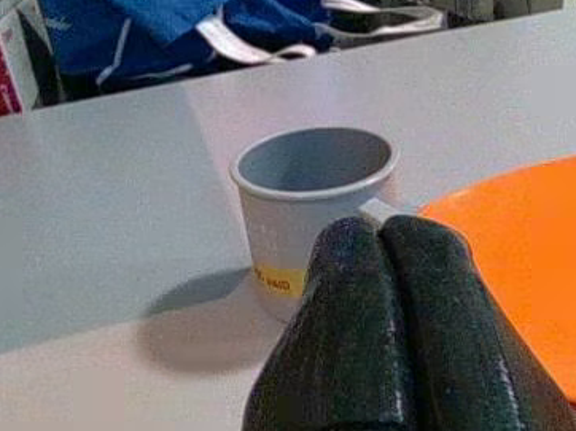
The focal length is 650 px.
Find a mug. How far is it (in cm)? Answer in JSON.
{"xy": [304, 215], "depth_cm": 28.2}
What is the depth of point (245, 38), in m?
0.85
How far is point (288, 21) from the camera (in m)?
0.84
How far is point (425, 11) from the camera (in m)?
0.89
